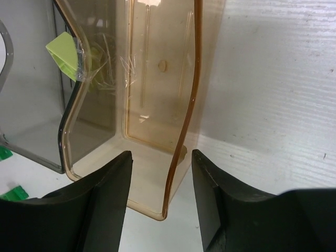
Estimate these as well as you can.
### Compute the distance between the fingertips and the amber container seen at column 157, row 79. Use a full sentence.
From the fingertips, the distance to the amber container seen at column 157, row 79 comes to 0.059 meters.

